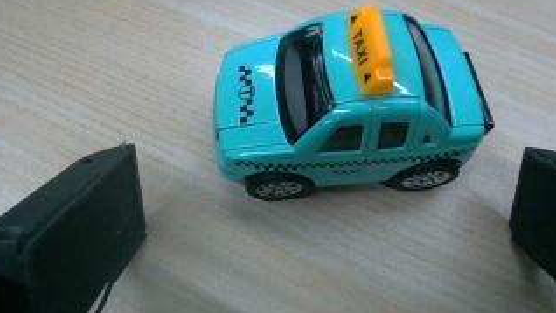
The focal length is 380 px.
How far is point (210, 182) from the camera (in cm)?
10.3
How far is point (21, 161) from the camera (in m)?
0.106
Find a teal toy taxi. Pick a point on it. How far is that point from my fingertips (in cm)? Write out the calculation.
Where the fingertips would meet: pixel (321, 154), depth ≈ 11.2 cm
Teal toy taxi: pixel (352, 105), depth ≈ 7.7 cm
Forward = object depth − fingertip depth = 7.7 − 11.2 = -3.5 cm
Right of the fingertips ≈ 0.3 cm
Down from the fingertips ≈ -1.2 cm
Straight-line distance = √(forward² + right² + down²) = √((-3.5)² + 0.3² + (-1.2)²) = 3.7 cm
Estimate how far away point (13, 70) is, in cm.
12.1
